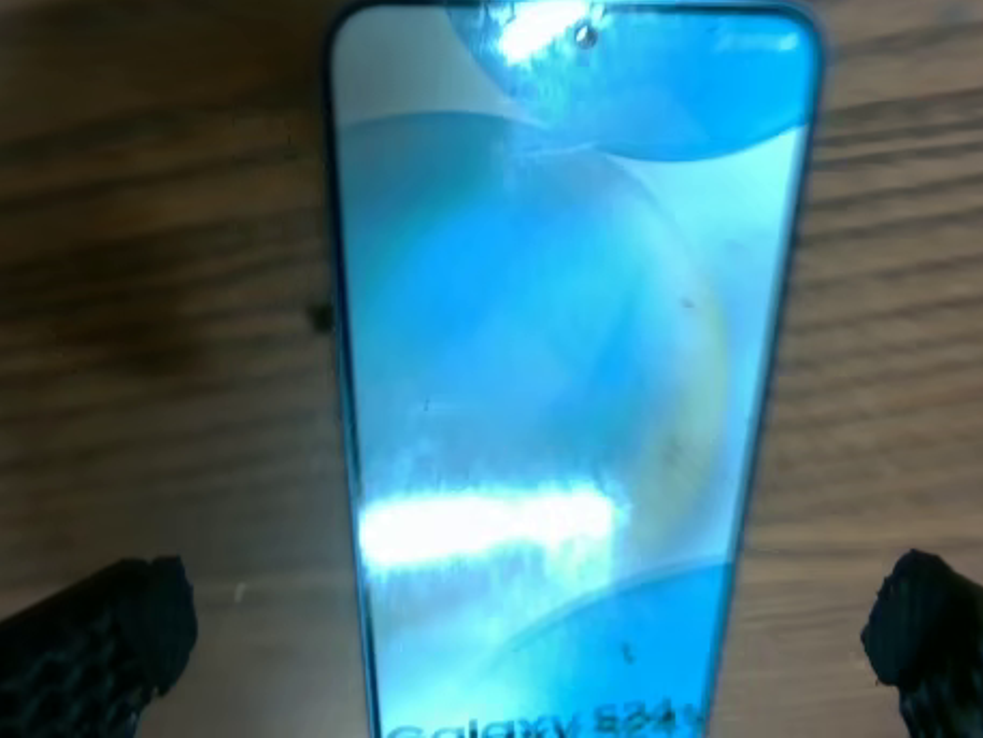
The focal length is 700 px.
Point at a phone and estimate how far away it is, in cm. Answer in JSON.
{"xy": [568, 128], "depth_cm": 11.0}
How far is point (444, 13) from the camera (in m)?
0.102
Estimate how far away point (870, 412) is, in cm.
14.2
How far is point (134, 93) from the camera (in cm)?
10.0
